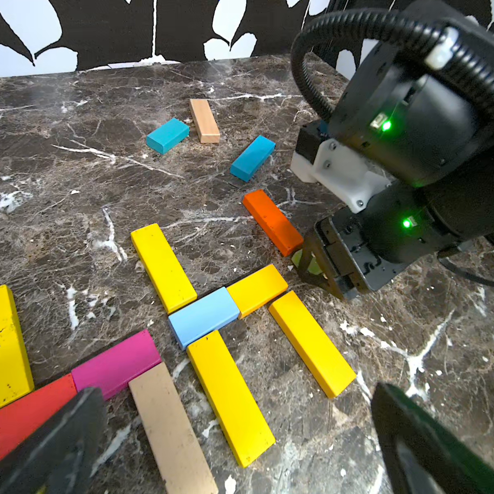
Give the distance from the end effector fingertips to the pink bar @ 107,373. [millimetres]
157mm
